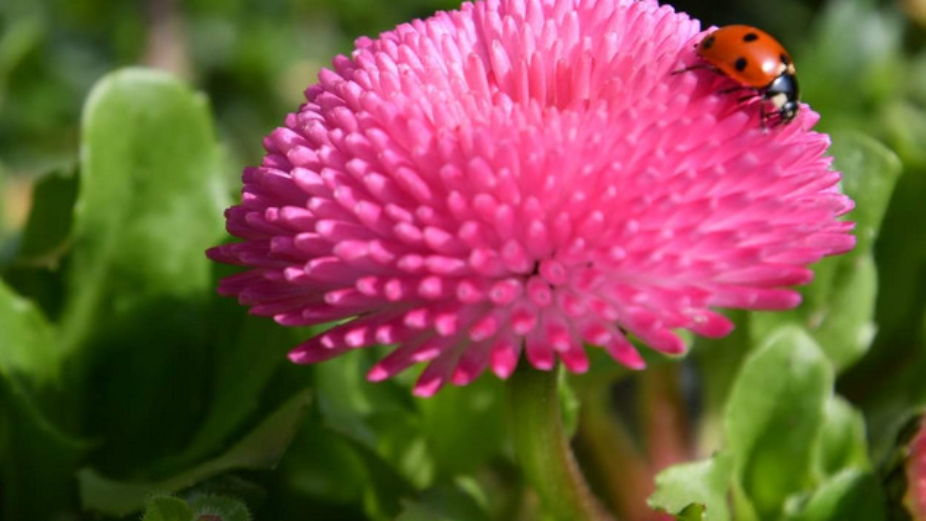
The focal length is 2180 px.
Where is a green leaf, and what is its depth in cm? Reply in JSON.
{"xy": [142, 264], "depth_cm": 16.6}
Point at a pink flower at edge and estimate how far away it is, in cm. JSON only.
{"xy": [526, 193], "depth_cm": 12.7}
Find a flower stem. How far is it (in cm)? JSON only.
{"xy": [554, 460], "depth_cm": 14.6}
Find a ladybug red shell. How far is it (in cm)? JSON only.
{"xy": [754, 66], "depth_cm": 13.0}
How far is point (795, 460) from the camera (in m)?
0.16
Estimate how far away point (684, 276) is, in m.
0.13
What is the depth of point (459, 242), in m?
0.12
